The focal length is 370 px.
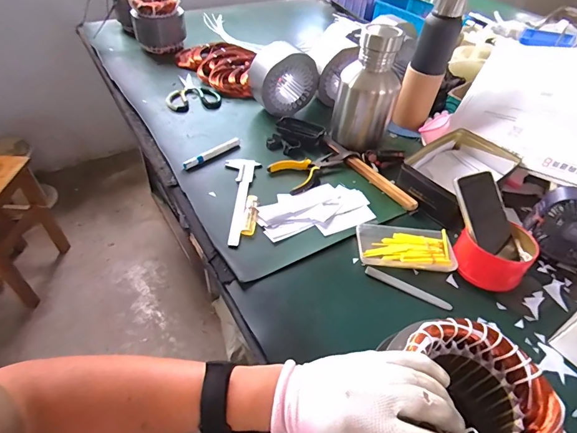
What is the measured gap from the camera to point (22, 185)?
1.12m

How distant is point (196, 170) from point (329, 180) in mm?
265

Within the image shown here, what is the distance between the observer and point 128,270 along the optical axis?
1.41 meters

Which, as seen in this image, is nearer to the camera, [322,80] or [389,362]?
[389,362]

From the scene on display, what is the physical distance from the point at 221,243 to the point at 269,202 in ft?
0.42

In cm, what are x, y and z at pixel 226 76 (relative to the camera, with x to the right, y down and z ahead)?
(-16.6, -37.1, 96.4)

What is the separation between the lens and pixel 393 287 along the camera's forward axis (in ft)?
1.89

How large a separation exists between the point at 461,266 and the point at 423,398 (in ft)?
1.17

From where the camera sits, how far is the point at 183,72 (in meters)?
1.01

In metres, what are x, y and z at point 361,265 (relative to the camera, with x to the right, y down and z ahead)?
(0.116, 0.078, 0.592)

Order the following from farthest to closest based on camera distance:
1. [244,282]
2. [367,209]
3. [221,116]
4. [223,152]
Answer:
[221,116] → [223,152] → [367,209] → [244,282]

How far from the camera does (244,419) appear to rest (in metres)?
0.33

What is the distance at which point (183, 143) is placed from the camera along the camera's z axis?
76.1 centimetres

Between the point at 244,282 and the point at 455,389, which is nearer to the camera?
the point at 455,389

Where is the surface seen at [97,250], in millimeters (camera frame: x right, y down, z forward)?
(-799, 142, 1493)

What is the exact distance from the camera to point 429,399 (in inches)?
10.91

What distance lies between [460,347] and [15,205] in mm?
1398

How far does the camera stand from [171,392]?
331 mm

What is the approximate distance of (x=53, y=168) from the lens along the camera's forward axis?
177.0 centimetres

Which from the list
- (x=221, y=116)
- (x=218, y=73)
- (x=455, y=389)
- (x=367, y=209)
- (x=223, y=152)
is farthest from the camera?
(x=218, y=73)

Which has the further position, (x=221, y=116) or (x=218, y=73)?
(x=218, y=73)

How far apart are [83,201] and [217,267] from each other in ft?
4.52

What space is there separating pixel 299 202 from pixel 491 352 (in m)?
0.39
